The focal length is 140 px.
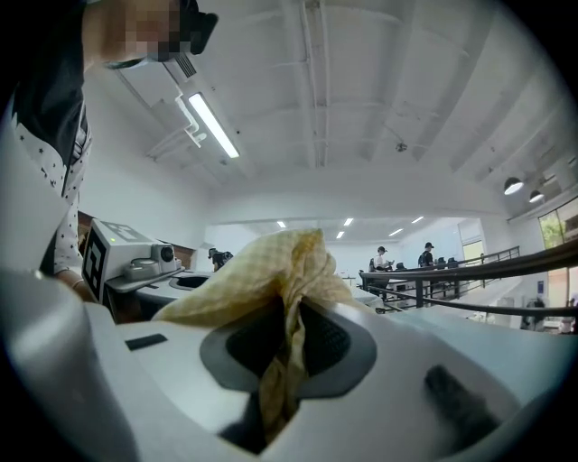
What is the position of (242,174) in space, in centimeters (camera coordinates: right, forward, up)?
(-135.1, 349.2, 160.8)

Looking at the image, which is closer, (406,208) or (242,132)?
(242,132)

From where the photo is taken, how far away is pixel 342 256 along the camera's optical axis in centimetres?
660.8

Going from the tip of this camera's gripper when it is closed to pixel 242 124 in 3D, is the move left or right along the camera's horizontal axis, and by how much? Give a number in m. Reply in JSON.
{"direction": "left", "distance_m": 0.961}

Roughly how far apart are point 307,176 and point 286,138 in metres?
1.060

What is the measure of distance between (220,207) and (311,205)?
98.06 inches

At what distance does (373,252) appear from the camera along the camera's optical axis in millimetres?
6283

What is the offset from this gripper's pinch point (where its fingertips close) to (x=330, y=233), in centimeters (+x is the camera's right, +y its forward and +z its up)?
(200.3, 665.7, 2.7)

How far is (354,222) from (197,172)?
6.367 metres

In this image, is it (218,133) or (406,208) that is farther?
(406,208)

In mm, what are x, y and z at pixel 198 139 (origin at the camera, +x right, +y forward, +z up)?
(-1519, 1720, 1524)

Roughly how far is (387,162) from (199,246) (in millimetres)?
5644

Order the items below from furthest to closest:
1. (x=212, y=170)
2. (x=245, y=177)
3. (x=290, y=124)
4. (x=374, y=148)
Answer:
(x=245, y=177)
(x=212, y=170)
(x=374, y=148)
(x=290, y=124)

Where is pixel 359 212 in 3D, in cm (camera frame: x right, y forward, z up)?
(156.3, 292.4, 46.4)

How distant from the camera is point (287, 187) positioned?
131.62 inches

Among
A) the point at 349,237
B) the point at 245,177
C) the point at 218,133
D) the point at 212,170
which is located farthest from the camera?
the point at 349,237

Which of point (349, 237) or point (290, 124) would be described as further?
point (349, 237)

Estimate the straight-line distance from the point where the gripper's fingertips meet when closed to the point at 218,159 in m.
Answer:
3.186

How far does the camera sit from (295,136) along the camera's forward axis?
257.2 centimetres

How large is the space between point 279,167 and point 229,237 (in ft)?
9.477

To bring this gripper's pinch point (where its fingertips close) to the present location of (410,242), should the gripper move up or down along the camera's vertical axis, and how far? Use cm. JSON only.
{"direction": "down", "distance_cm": 37.8}

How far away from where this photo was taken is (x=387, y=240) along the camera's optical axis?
5.864m

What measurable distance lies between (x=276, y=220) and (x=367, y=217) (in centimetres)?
211.7

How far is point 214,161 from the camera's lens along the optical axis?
2848mm

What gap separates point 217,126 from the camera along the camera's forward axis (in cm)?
164.5

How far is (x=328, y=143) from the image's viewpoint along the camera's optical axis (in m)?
2.771

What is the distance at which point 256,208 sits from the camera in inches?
132.30
